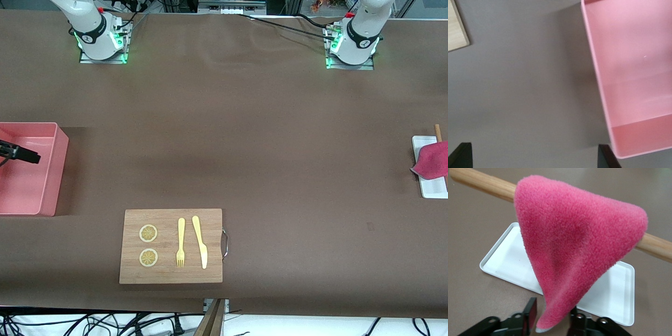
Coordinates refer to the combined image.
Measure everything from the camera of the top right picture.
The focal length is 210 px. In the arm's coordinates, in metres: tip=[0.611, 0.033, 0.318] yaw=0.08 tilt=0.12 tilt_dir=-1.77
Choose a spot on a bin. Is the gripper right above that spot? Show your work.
Bin: at (648, 75)
Where the gripper would land: (549, 64)
Offset right in the picture ≈ 0.222 m
Offset up in the picture ≈ -0.027 m
Picture right, in the arm's axes = (cos(yaw), sin(yaw)) = (cos(0.08), sin(0.08)) = (0.997, 0.080)
Picture up, in the arm's axes = (-sin(yaw), cos(yaw)) = (-0.080, 0.997)
Move = offset right × picture right + offset up × picture up = 0.222 × (0.997, 0.080) + (-0.027) × (-0.080, 0.997) = (0.223, -0.009) m
New position = tip + move = (0.611, 0.033) + (0.223, -0.009) = (0.834, 0.024) m
Length of the move = √(0.223² + (-0.009)²) = 0.223 m
Lined up (within 0.02 m)? 0.223 ≥ 0.02, so no
